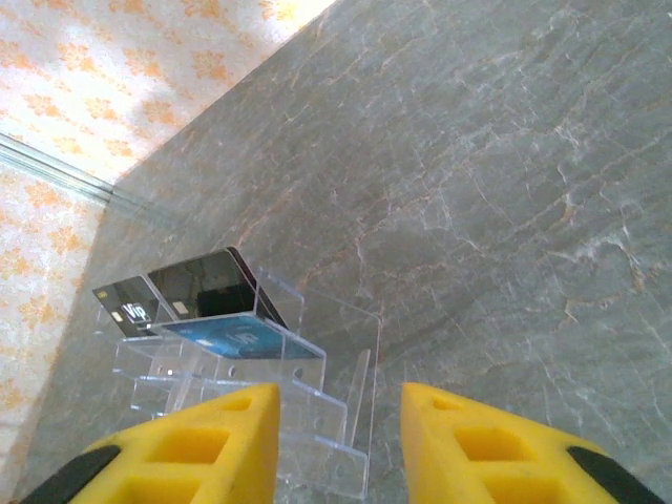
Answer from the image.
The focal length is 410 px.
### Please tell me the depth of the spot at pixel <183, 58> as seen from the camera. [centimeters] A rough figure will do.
56 centimeters.

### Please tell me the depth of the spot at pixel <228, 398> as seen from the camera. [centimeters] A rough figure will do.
8 centimeters.

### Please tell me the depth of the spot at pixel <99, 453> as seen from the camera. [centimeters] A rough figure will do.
6 centimeters.

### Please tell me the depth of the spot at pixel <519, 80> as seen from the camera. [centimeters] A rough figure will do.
26 centimeters.

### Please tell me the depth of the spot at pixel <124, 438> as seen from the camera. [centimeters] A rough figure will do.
7 centimeters.

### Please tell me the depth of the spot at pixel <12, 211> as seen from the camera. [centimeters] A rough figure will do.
72 centimeters.

